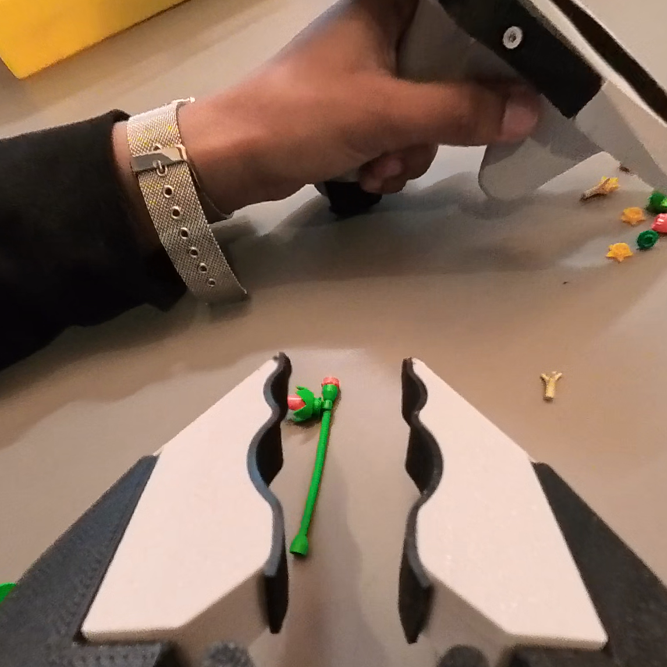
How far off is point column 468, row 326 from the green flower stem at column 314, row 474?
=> 0.093 metres
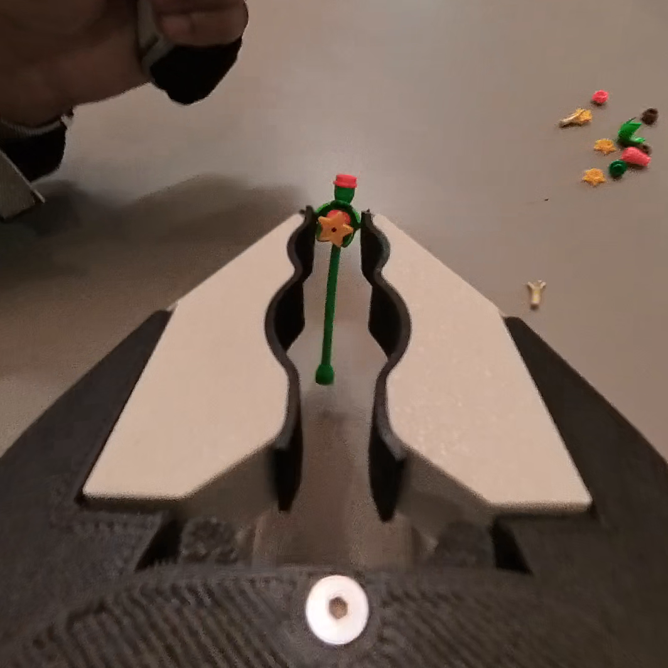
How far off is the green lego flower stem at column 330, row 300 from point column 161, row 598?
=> 0.110 metres
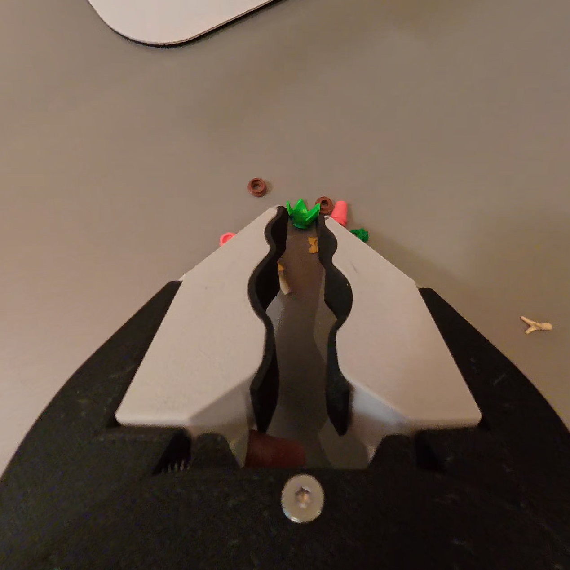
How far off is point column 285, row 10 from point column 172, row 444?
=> 0.197 metres
